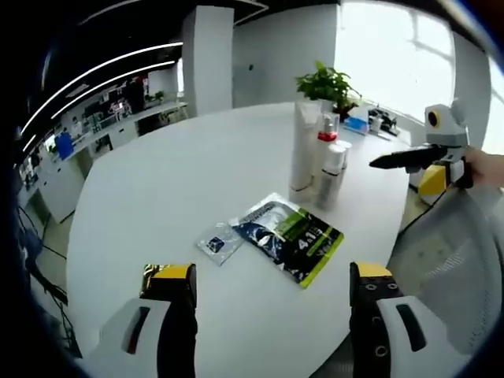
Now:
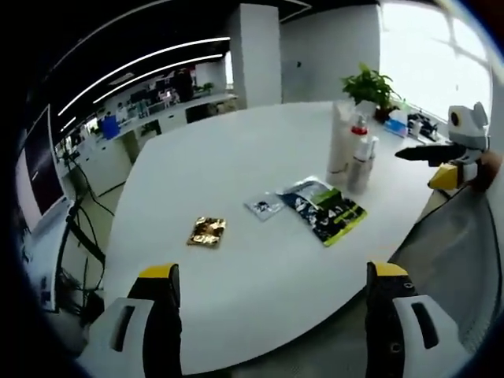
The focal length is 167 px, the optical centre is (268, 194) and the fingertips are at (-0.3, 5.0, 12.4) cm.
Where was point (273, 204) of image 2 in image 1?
[229, 239]
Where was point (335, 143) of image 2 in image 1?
[298, 154]
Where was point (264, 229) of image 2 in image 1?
[223, 275]
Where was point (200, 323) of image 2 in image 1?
out of view
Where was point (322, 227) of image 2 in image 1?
[293, 264]
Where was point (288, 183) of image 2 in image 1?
[244, 209]
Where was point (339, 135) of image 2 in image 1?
[304, 143]
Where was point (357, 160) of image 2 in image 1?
[327, 173]
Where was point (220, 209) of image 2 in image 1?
[168, 253]
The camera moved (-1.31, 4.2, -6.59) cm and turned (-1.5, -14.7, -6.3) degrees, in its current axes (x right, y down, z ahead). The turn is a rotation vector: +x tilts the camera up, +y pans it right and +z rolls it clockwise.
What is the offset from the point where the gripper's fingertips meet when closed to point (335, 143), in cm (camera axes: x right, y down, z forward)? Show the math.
In image 1: (298, 154)
Lens distortion: too large to triangulate
Depth ~ 30.3 cm
Right of the camera ~ 13.2 cm
Down from the camera ~ -10.0 cm
From the fingertips = (right, down, depth) - fingertips = (13.2, -10.0, 30.3) - (-0.3, 5.0, 12.4) = (13.5, -15.0, 17.9) cm
Between the fingers? no
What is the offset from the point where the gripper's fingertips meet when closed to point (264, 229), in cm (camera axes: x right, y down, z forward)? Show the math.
In image 1: (223, 275)
Lens distortion: too large to triangulate
Depth ~ 28.2 cm
Right of the camera = (x - centre x) * depth / focal length = (264 - 268) * 28.2 / 167 = -0.7 cm
Down from the camera = (y - centre y) * depth / focal length = (229 - 194) * 28.2 / 167 = 5.9 cm
From the fingertips = (right, down, depth) - fingertips = (-0.7, 5.9, 28.2) - (-0.3, 5.0, 12.4) = (-0.4, 0.9, 15.8) cm
Between the fingers? no
